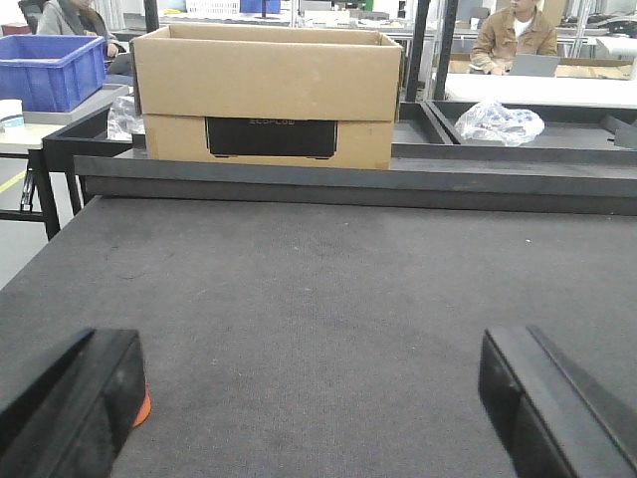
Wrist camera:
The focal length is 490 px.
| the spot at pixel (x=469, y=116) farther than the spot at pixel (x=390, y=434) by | 1.13 m |
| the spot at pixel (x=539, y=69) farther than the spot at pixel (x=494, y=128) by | 1.19 m |
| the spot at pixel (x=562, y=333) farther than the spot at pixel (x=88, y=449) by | 0.55 m |
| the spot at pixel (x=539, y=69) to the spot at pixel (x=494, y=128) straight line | 1.48 m |
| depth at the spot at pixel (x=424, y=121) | 1.67 m |
